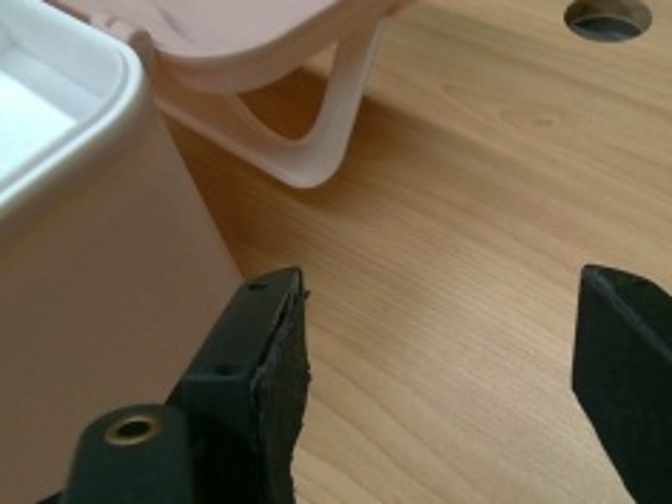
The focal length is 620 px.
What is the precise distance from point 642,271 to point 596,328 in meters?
0.19

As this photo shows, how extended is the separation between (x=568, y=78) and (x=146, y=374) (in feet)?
0.86

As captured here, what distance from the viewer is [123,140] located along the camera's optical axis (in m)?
0.17

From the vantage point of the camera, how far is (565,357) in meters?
0.24

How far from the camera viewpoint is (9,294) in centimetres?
16.8

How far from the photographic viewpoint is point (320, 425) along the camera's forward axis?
0.792 ft

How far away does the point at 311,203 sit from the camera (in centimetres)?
31.2

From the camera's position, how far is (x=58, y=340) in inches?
7.39

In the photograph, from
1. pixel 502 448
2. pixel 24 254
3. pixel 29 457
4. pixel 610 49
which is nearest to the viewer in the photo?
pixel 24 254

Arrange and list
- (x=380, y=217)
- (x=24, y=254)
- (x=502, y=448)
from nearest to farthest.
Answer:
(x=24, y=254) < (x=502, y=448) < (x=380, y=217)

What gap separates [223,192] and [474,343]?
0.505 feet

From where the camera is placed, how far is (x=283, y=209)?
0.31 meters

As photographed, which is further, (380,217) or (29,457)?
(380,217)

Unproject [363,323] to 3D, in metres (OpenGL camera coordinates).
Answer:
(0.012, -0.031, -0.265)

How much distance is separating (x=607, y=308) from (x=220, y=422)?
0.06 metres

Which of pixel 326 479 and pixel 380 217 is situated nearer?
pixel 326 479

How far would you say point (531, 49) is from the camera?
13.84 inches

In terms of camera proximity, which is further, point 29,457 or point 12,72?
point 12,72

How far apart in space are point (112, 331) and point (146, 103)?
7.4cm

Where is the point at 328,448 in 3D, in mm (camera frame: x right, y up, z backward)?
(-2, -75, -235)

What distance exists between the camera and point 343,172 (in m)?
0.32

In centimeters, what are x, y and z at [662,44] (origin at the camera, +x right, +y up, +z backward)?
(18.3, 11.7, -33.5)

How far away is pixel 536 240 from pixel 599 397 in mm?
194
